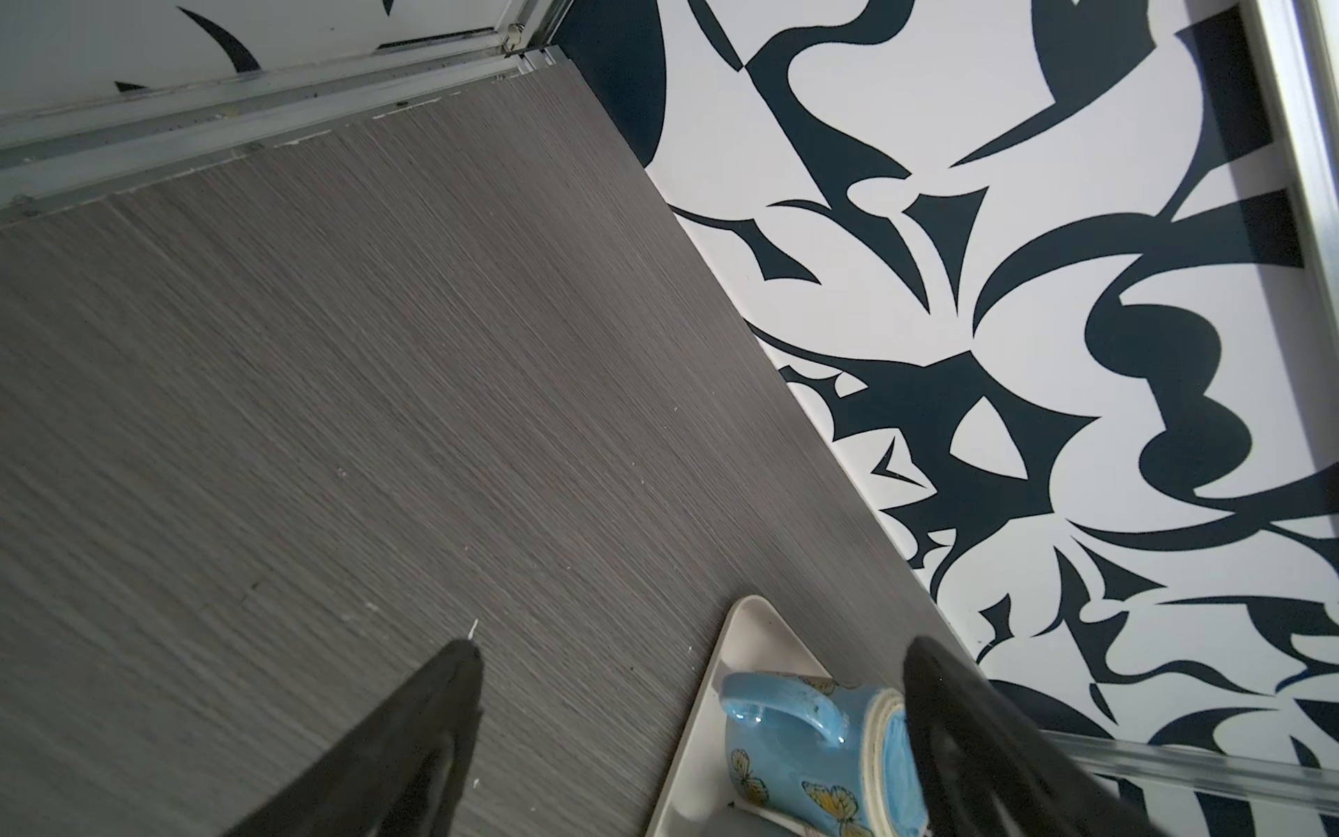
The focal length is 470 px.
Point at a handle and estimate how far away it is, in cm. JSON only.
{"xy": [750, 692], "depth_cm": 30.5}
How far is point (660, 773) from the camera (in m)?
0.303
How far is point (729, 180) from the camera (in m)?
0.456
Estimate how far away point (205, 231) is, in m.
0.215
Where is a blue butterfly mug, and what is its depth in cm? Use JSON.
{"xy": [820, 762], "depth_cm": 28.6}
